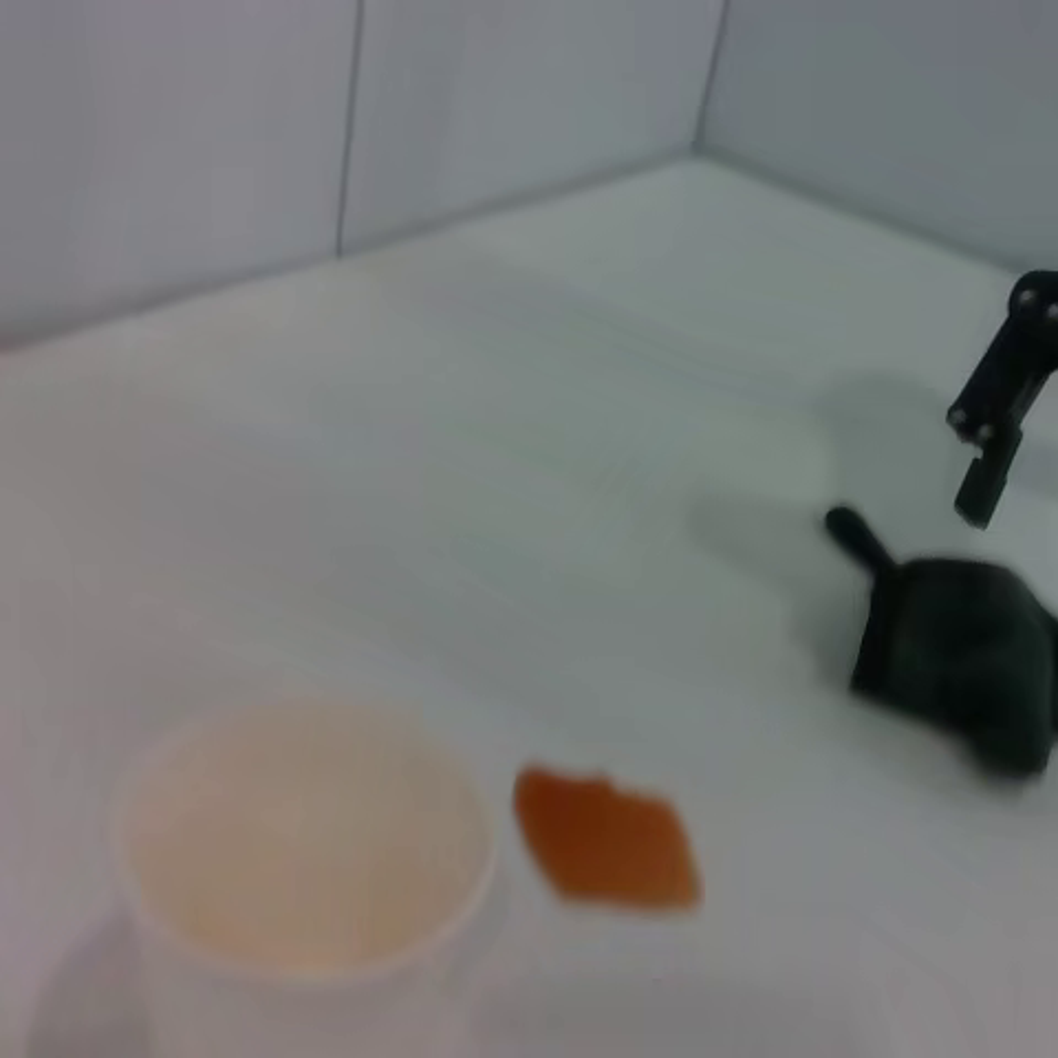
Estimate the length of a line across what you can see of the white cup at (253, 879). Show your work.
Actual size ~ 6.8 cm
Edge pixels: (122, 879), (490, 879)
Size in the image = 490 - 122 = 368 px
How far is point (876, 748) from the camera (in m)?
0.446
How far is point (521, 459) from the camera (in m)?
0.551
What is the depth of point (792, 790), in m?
0.419
